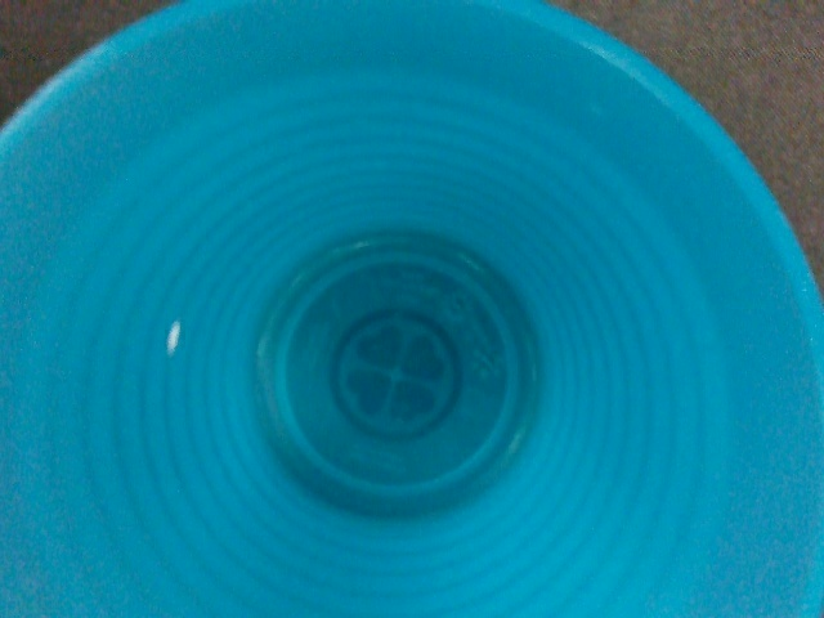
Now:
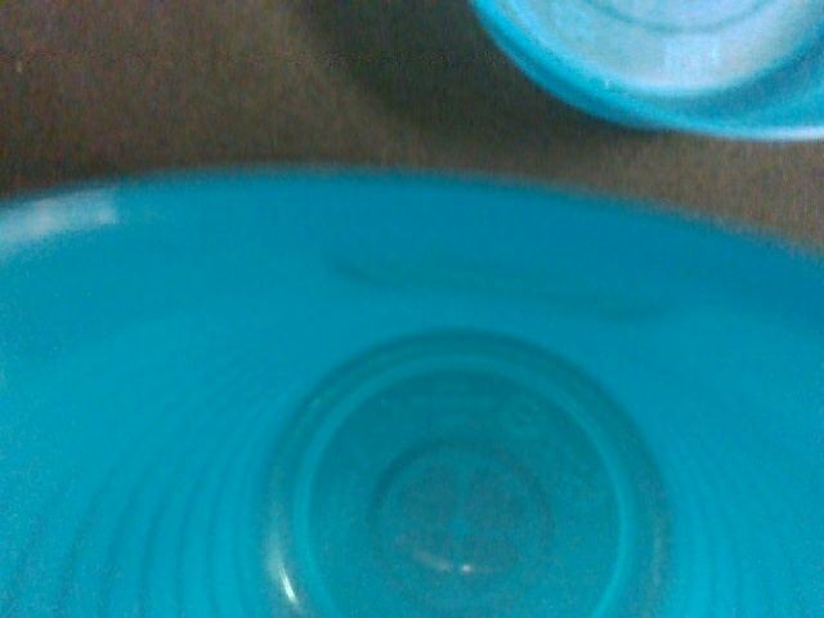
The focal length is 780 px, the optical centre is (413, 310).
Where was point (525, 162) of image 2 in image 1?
out of view
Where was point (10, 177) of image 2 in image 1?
out of view
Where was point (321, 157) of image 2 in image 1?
out of view
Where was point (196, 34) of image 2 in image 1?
out of view
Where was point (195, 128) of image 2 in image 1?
out of view
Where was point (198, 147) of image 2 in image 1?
out of view
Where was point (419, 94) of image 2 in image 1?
out of view
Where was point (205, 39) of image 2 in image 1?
out of view
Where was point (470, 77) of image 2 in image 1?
out of view
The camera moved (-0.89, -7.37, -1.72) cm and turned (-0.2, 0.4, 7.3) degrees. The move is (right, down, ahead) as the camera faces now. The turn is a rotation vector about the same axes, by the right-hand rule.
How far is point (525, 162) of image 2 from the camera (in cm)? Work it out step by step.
Same point in image 1: out of view, so can't triangulate
Estimated depth ~ 15.9 cm
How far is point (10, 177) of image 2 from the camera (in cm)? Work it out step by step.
Same point in image 1: out of view, so can't triangulate
Estimated depth ~ 16.0 cm
